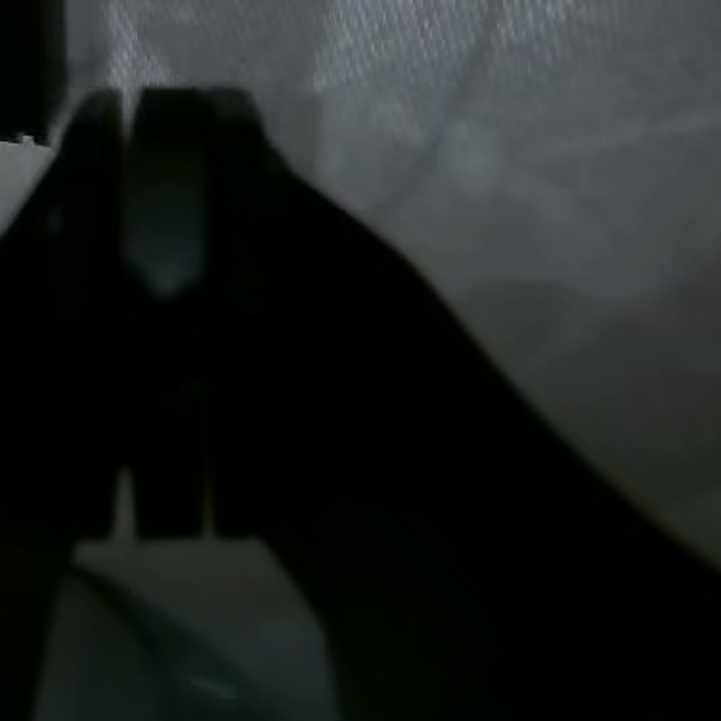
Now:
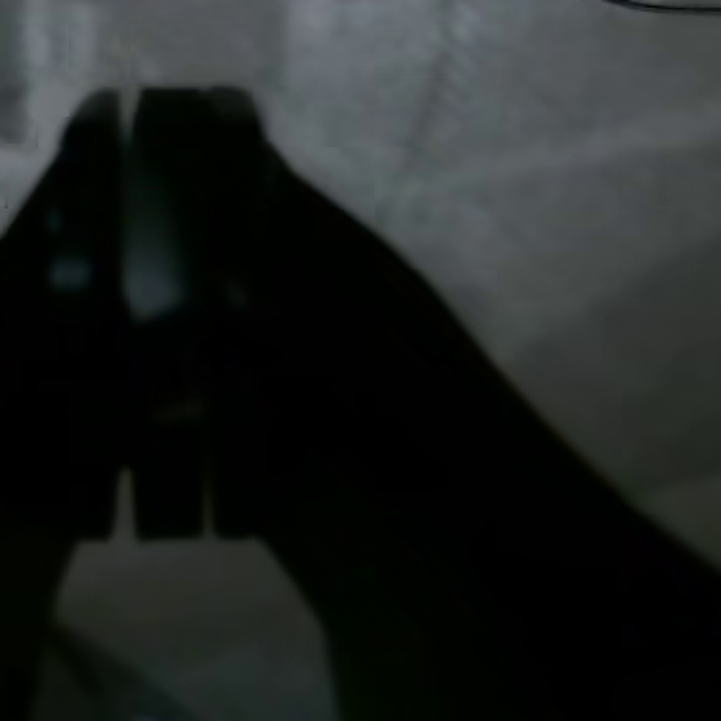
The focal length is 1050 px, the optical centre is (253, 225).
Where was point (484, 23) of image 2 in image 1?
[579, 2]
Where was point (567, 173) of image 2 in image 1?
[656, 155]
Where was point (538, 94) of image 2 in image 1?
[631, 75]
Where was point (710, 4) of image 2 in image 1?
out of view
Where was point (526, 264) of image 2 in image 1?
[610, 246]
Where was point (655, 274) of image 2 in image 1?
out of view
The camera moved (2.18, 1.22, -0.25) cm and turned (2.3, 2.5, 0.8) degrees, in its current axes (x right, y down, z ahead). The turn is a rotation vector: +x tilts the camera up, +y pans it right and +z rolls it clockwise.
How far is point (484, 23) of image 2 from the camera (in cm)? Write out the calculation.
Same point in image 1: (579, 2)
Lens distortion: small
Without the rotation = (579, 2) rotated by (-2.3, -2.5, -0.8) degrees = (524, 44)
Shift in x = 524 - 484 = 40 px
Pixels from centre = 524 - 253 = 271 px
Depth = (focal length * move right - pixels from centre * move ahead) / shift = (1050 * 2.18 - 271 * (-0.25)) / 40 = (2289 - (-67.75)) / 40 = 2356.75 / 40 = 58.9 cm
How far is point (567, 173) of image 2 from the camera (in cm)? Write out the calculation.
Same point in image 1: (656, 155)
Lens distortion: small
Without the rotation = (656, 155) rotated by (-2.3, -2.5, -0.8) degrees = (603, 193)
Shift in x = 603 - 567 = 36 px
Pixels from centre = 603 - 253 = 350 px
Depth = (focal length * move right - pixels from centre * move ahead) / shift = (1050 * 2.18 - 350 * (-0.25)) / 36 = (2289 - (-87.5)) / 36 = 2376.5 / 36 = 66.0 cm
